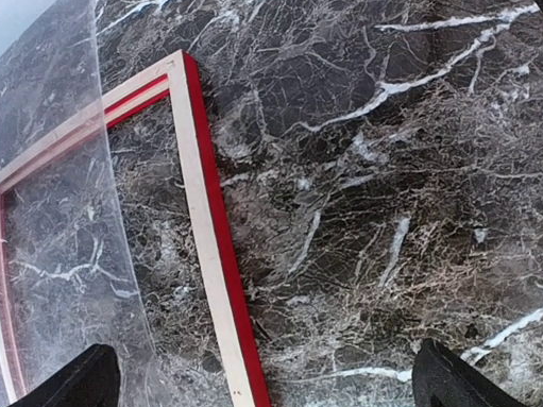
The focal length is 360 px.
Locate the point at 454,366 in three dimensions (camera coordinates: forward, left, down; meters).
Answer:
(0.077, -0.046, 0.041)

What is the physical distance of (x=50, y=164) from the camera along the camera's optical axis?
1.097 feet

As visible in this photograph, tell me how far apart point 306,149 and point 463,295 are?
131mm

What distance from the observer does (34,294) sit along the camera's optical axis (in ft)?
1.079

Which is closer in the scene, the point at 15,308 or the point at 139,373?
the point at 139,373

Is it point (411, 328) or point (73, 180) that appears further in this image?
point (73, 180)

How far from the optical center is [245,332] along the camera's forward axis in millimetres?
223

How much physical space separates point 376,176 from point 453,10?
0.127m

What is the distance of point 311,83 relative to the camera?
0.759 ft

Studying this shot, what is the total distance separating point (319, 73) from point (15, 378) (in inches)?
18.21

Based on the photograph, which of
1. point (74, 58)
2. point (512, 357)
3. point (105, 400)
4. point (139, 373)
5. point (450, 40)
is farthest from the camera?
point (74, 58)

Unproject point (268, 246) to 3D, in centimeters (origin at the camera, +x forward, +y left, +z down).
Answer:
(23.2, 0.2, 2.7)

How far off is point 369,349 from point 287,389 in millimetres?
60

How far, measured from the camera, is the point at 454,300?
0.605ft

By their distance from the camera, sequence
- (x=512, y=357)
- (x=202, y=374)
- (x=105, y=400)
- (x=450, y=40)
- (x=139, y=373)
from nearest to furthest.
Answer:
(x=105, y=400), (x=512, y=357), (x=450, y=40), (x=202, y=374), (x=139, y=373)

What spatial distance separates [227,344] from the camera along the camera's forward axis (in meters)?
0.216

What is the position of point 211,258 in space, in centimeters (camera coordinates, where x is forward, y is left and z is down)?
(22.5, 3.7, 3.5)

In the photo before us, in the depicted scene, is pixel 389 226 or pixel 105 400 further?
pixel 389 226

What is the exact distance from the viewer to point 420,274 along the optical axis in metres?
0.194

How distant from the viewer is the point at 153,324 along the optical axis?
0.261 metres

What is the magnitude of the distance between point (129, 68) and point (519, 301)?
0.352 meters

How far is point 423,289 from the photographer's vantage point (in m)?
0.192

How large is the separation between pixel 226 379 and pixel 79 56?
353mm
